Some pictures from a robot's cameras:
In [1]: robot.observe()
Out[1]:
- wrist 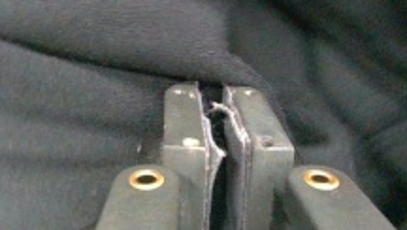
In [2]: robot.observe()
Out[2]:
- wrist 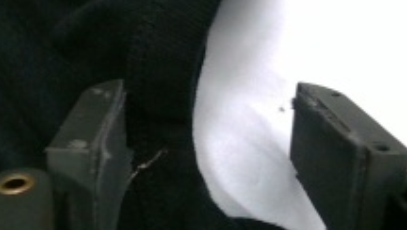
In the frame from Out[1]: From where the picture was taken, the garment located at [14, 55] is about 96 mm away.
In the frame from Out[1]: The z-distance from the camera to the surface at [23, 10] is 97 mm.
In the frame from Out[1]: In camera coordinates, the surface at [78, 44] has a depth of 97 mm.
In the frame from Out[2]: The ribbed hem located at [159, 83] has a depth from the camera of 99 mm.
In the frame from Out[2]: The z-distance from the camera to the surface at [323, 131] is 86 mm.
